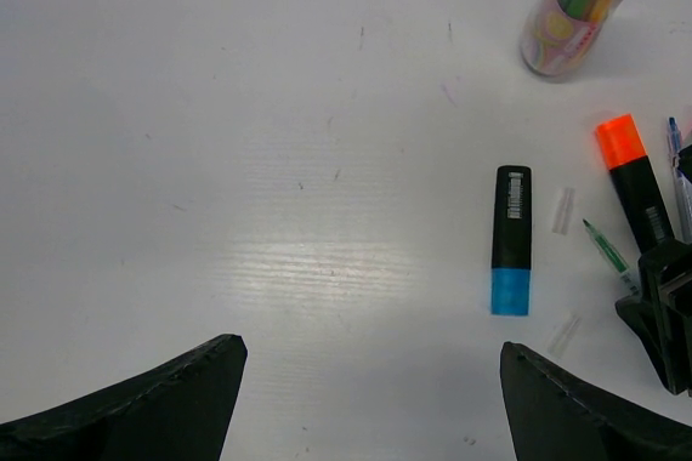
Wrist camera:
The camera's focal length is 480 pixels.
The along-axis distance from the fingertips to the orange-capped highlighter @ (622,146) works out to 207 millimetres.
Measured at the fingertips, my distance to the green pen @ (608,251) is 257 millimetres.
Along where the gripper points, the separation between its tips and the blue-capped highlighter @ (511,254) is 149 millimetres.
The orange-capped highlighter @ (622,146) is positioned to the gripper's right.
